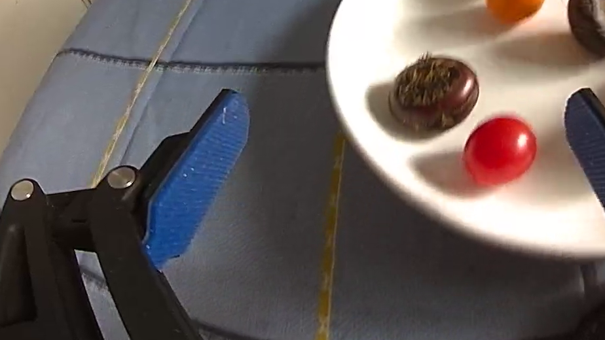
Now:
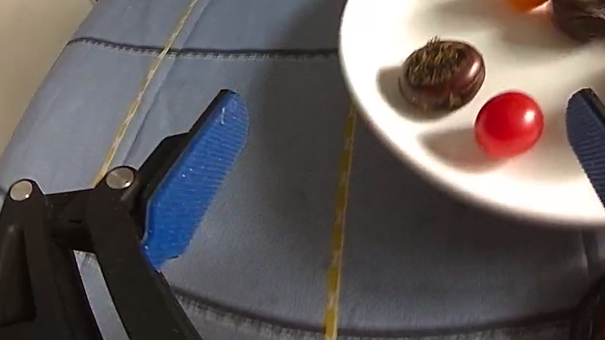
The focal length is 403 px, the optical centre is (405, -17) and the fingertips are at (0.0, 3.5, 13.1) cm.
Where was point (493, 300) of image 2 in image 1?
[487, 327]
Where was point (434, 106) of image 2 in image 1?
[426, 127]
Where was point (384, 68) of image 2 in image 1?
[373, 84]
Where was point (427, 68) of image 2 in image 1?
[417, 87]
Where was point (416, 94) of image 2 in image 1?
[407, 114]
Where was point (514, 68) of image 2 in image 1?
[509, 86]
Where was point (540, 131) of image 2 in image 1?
[533, 156]
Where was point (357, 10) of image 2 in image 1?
[345, 22]
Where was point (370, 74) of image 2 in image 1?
[359, 92]
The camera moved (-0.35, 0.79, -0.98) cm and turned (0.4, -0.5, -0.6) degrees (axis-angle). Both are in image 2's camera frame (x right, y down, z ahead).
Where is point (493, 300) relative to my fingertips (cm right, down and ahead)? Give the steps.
In image 1: (487, 327)
Lens distortion: too large to triangulate
Estimated depth ≈ 11.7 cm
Right of the camera ≈ 3.4 cm
Down from the camera ≈ 12.3 cm
Offset = (right, down, depth) − fingertips = (3.4, 12.3, 11.7) − (0.0, 3.5, 13.1) = (3.4, 8.8, -1.4) cm
Between the fingers? no
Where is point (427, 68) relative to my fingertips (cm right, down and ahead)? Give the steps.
In image 1: (417, 87)
Lens distortion: small
With the camera's turn undone = (417, 87) rotated by (-0.4, 0.5, 0.6) degrees = (419, 90)
Parallax in y = 90 − 68 = 22 px
Pixels from centre = 90 − (-17) = 107 px
Depth = (focal length × move down − pixels from centre × move ahead) / parallax = (403 × 0.79 − 107 × (-0.98)) / 22 = (318.37 − (-104.86)) / 22 = 423.23 / 22 = 19.2 cm
Right of the camera = (x − centre x) × depth / focal length = (427 − 405) × 19.2 / 403 = 1.0 cm
Down from the camera = (y − centre y) × depth / focal length = (68 − (-17)) × 19.2 / 403 = 4.0 cm
Offset = (right, down, depth) − fingertips = (1.0, 4.0, 19.2) − (0.0, 3.5, 13.1) = (1.0, 0.5, 6.1) cm
Between the fingers? no
